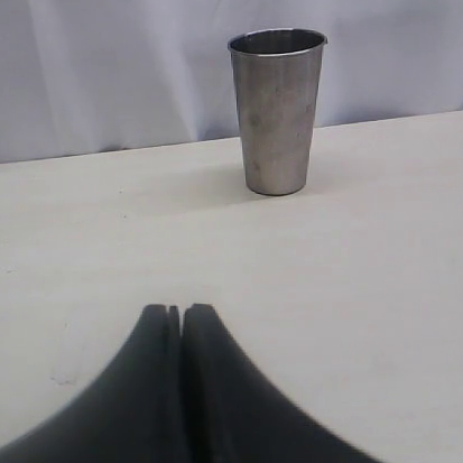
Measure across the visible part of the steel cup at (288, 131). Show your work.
Actual size: about 15.7 cm
Edges: (275, 29), (296, 191)
Apparent size = sqrt((296 - 275)^2 + (191 - 29)^2) = 163 px
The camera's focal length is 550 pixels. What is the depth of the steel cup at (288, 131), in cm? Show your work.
Depth = focal length * actual size / apparent size = 550 * 15.7 / 163 = 53.0 cm
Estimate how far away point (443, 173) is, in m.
0.55
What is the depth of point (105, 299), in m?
0.44
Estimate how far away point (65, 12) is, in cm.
60.3
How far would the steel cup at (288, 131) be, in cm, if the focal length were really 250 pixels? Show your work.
Depth = focal length * actual size / apparent size = 250 * 15.7 / 163 = 24.1 cm
